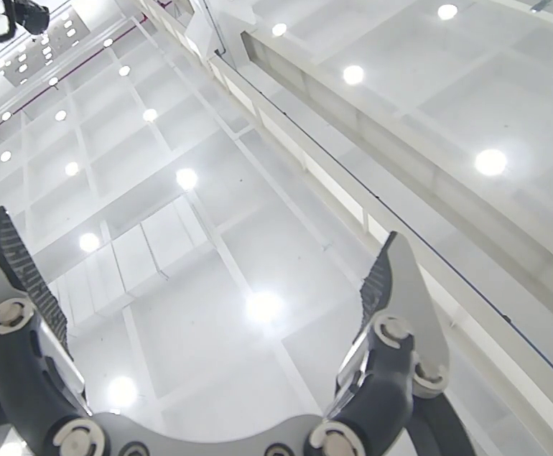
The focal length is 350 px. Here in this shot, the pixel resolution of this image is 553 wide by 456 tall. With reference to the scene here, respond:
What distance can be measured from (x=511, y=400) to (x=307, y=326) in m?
2.316

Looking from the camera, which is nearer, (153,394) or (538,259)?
(538,259)

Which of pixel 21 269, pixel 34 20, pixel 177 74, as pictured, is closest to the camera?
pixel 21 269

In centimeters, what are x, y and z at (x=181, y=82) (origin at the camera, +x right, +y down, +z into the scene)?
(-215.0, -335.6, 758.8)

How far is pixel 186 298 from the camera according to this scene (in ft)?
17.796

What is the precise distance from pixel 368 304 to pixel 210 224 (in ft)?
19.546

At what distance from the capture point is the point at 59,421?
0.058m

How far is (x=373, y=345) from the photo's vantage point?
0.090 meters

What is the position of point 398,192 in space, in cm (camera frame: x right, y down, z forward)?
(171.7, -51.8, 532.4)

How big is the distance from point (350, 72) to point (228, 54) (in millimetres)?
3105

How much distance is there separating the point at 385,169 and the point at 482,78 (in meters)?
1.599

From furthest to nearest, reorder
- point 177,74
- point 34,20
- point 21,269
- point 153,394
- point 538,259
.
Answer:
point 177,74, point 153,394, point 538,259, point 34,20, point 21,269

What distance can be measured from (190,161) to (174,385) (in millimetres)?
4065

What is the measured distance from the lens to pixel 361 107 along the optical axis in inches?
205.63

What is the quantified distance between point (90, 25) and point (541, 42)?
31.793 feet

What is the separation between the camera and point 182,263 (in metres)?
5.768

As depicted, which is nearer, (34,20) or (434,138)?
(34,20)

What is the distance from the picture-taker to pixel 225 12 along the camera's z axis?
22.078ft

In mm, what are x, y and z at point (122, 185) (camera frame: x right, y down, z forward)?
(-3036, -844, 6417)

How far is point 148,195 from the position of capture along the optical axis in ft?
21.277

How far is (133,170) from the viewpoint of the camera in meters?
6.575

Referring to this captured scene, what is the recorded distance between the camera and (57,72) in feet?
27.298
